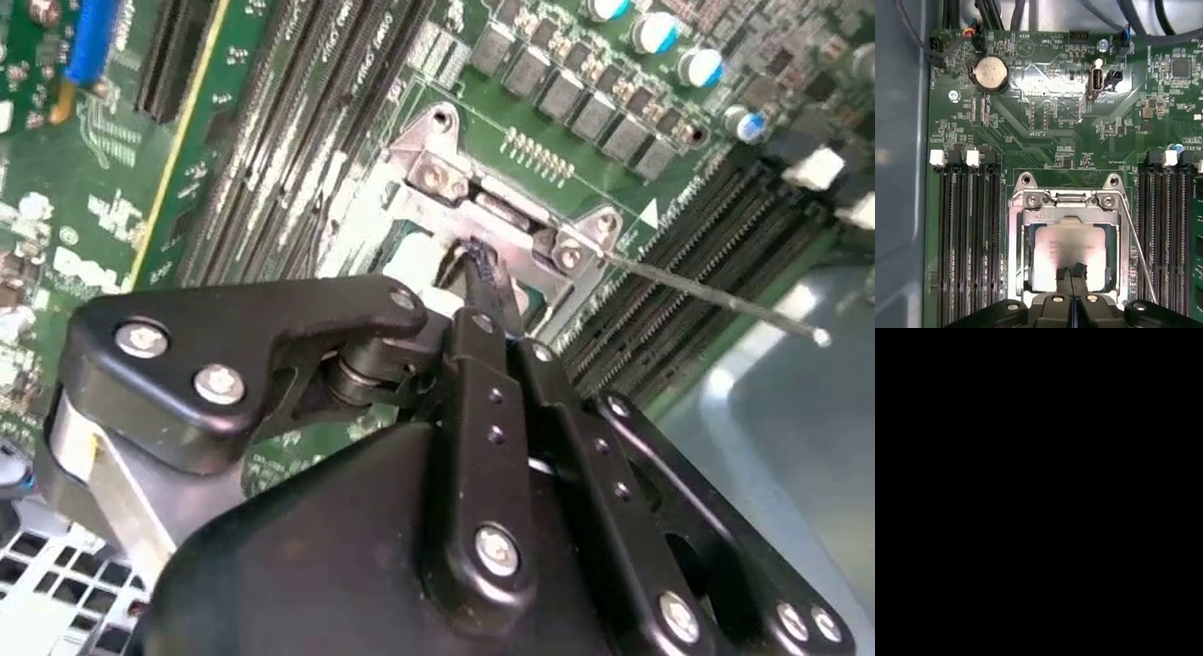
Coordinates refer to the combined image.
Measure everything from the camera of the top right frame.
How far into the scene is the motherboard socket seen at (1023, 225), counting from the camera? Roughly is fine. Tell me briefly.
17 centimeters or so.
How far into the scene is the cpu seen at (1068, 248), counting from the camera? Roughly is fine. Tell me briefly.
16 centimeters or so.
How far into the scene is pixel (1132, 214), counting from the camera? Roughly is fine. Tell me briefly.
17 centimeters or so.
How far into the scene is pixel (952, 271), counting from the camera? Roughly is fine. Tell me briefly.
17 centimeters or so.
How far into the scene is pixel (891, 167), counting from the camera? Roughly is fine. Tell me briefly.
14 centimeters or so.
